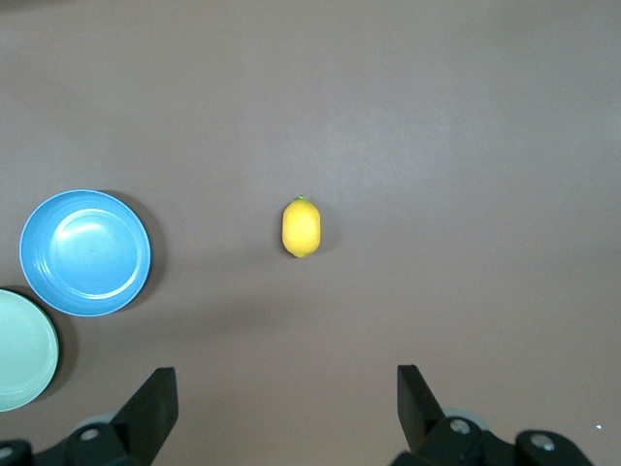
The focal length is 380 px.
From the camera, how far is the pale mint-green plate @ x=19, y=349?
about 59.8 cm
How far are the pale mint-green plate @ x=19, y=349 and the spot at x=417, y=157 from each other?
about 70.9 cm
Where along the depth axis is the yellow lemon @ x=302, y=228, counting from the camera?
about 55.1 cm
does the spot at x=146, y=218 exceed 30 cm in distance from the camera
yes
Any idea how far the spot at x=589, y=58 is from the spot at x=130, y=78?
about 72.4 cm
Let me know the depth of the blue plate @ x=85, y=251.
about 59.1 cm
Tell me the distance from the viewpoint to the spot at x=130, y=78.
about 57.7 cm
So how far is the yellow lemon @ x=302, y=228 from the blue plate @ x=85, y=251?
about 34.9 cm
